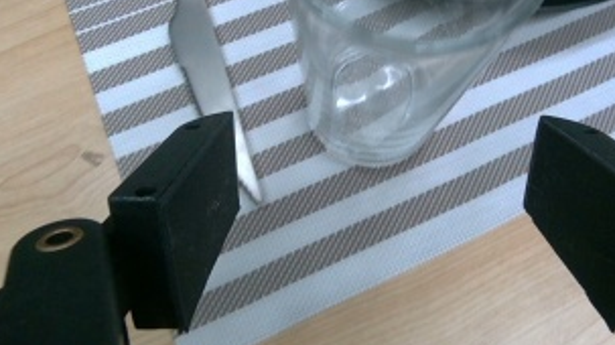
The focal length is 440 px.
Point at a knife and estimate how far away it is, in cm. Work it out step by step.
Location: (195, 43)
Endpoints: (175, 53), (218, 40)
Span in pixels = √((218 − 175)² + (53 − 40)²) = 45 px
Real span ≈ 2.1 cm
Distance = focal length × real span ÷ span in pixels = 440 × 2.1 ÷ 45 = 20.5 cm
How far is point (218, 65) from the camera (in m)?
0.203
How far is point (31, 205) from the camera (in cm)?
18.6
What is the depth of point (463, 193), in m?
0.191
